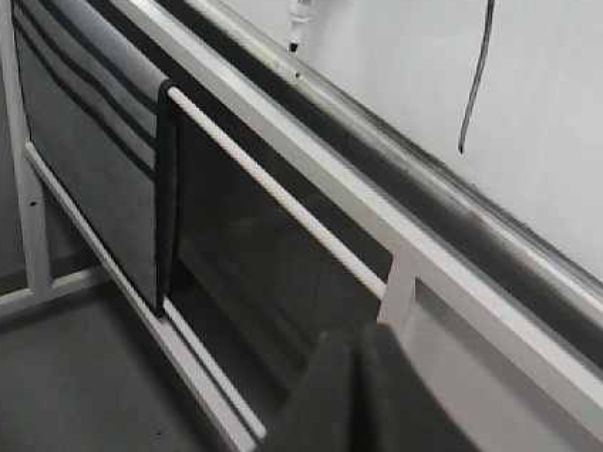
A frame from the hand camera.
How far does the surface at [3, 95] lie from the point of view of this shot? I need it in m. Number only.
Answer:
1.042
what is the distance from camera to the surface at [123, 307] minus the distance to the surface at [511, 266]
I need it in m. Number only.
Answer:
1.078
how far is it the surface at [475, 221] to the surface at [152, 348]
I need it in m. Number only.
Answer:
1.092
What depth would a depth sensor at the camera report for the surface at [475, 221]? I need it in m. Number only.
Answer:
0.348
Answer this for the image: the surface at [152, 348] closer to the camera than the surface at [172, 357]? Yes or no?
Answer:
no
